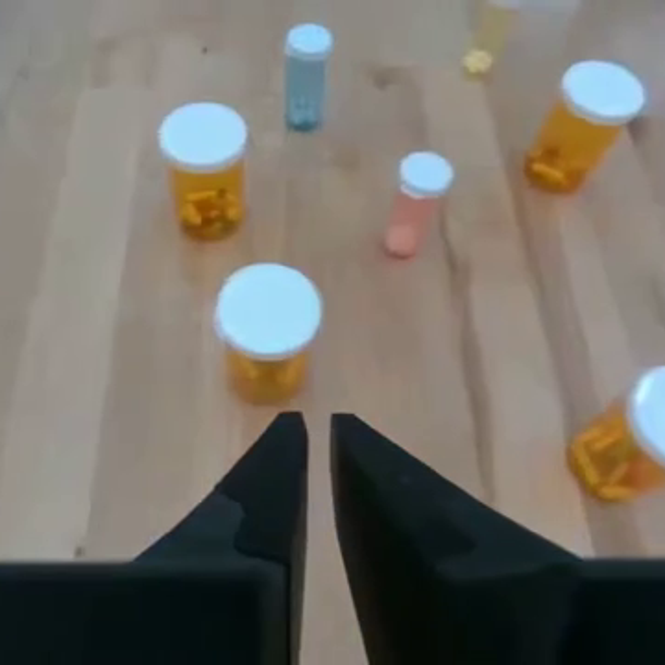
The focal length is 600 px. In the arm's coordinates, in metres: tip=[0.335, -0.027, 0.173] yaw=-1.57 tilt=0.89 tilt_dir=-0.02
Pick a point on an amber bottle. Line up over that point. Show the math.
Amber bottle: at (268, 331)
Spot straight below the gripper: (276, 592)
Offset right in the image ≈ -0.006 m
Offset up in the image ≈ 0.091 m
Image right, in the arm's axes = (cos(yaw), sin(yaw)) = (cos(-1.57), sin(-1.57)) = (0.001, -1.000)
Image up, in the arm's axes = (-sin(yaw), cos(yaw)) = (1.000, 0.001)
Move = offset right * image right + offset up * image up = -0.006 * (0.001, -1.000) + 0.091 * (1.000, 0.001) = (0.091, 0.006) m
New position = tip + move = (0.335, -0.027) + (0.091, 0.006) = (0.426, -0.021) m
Distance to move = sqrt(0.091^2 + 0.006^2) = 0.091 m
Lined up before moving (within 0.02 m)? 0.091 >= 0.02, so no
